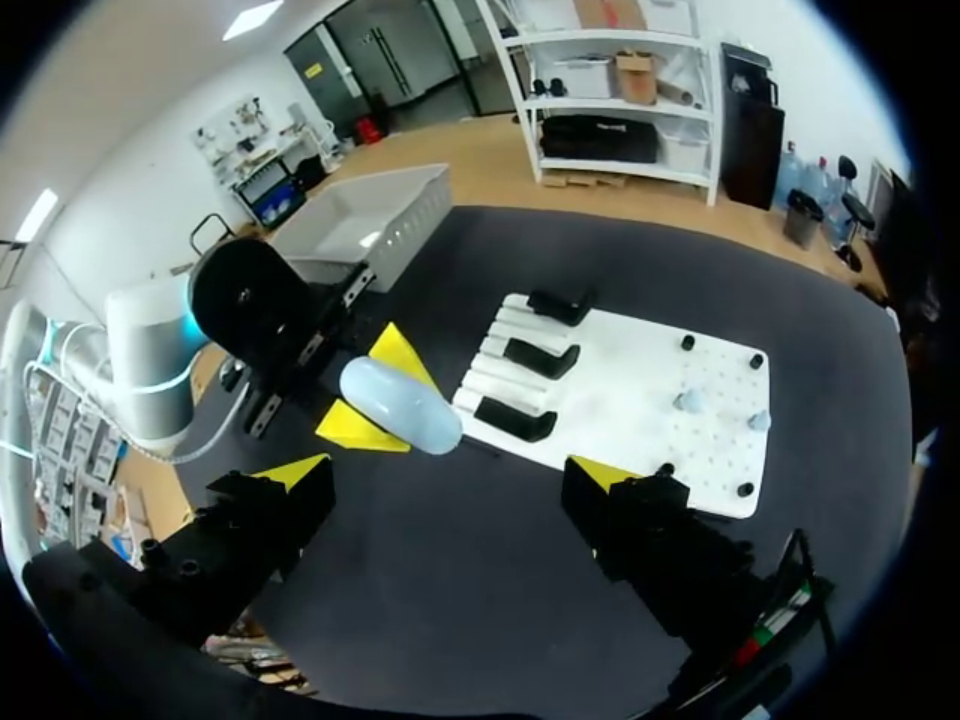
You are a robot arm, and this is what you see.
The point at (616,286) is 0.0 cm above the table.
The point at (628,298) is 0.0 cm above the table.
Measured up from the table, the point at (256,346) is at 17.0 cm.
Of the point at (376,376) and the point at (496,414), the point at (496,414) is lower.
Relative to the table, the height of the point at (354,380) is 17.5 cm.
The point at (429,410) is 16.3 cm above the table.
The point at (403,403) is 16.9 cm above the table.
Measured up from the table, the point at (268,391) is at 15.5 cm.
